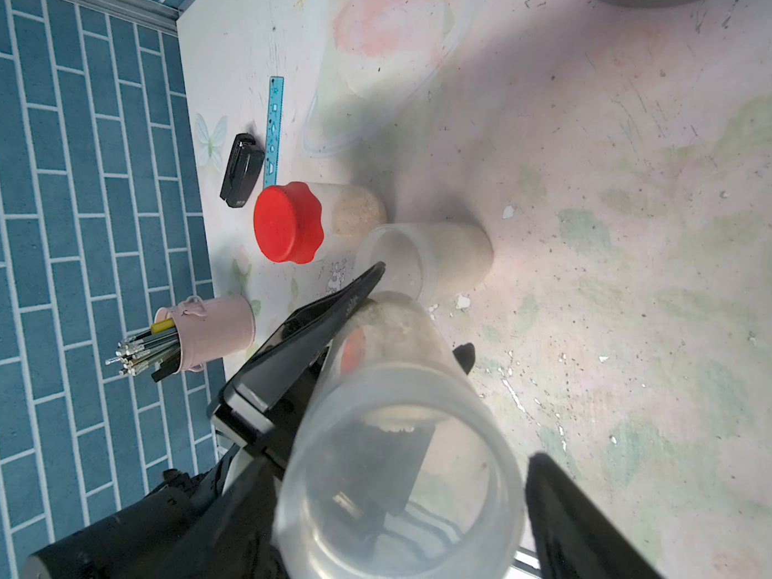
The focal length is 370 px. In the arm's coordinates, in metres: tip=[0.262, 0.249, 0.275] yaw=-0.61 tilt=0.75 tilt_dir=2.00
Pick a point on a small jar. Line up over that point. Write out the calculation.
Small jar: at (313, 222)
Spot straight below the gripper: (601, 297)
Offset right in the image ~ -0.211 m
Offset up in the image ~ 0.054 m
Image right, in the arm's axes = (cos(yaw), sin(yaw)) = (cos(-0.61), sin(-0.61)) = (0.820, -0.573)
Image up, in the arm's axes = (-sin(yaw), cos(yaw)) = (0.573, 0.820)
Move = offset right * image right + offset up * image up = -0.211 * (0.820, -0.573) + 0.054 * (0.573, 0.820) = (-0.142, 0.165) m
Goal = tip + move = (0.262, 0.249) + (-0.142, 0.165) = (0.120, 0.414) m
Length of the move = sqrt((-0.142)**2 + 0.165**2) = 0.218 m
Already lined up (within 0.02 m)? 0.218 >= 0.02, so no
